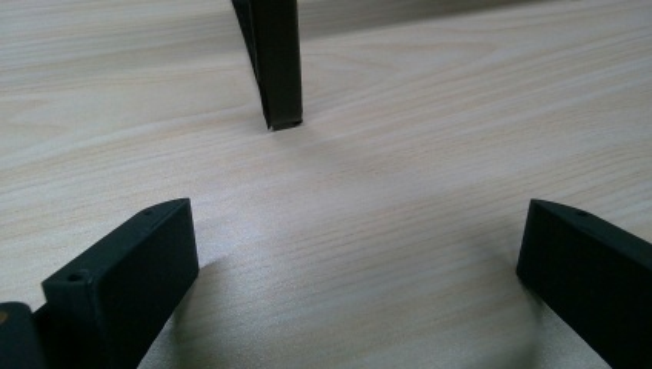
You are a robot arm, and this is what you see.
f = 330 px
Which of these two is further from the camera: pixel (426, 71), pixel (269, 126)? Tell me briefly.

Farther: pixel (426, 71)

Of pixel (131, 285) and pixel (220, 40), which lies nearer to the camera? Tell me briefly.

pixel (131, 285)

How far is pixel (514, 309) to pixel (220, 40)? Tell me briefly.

Estimated: 244 mm.

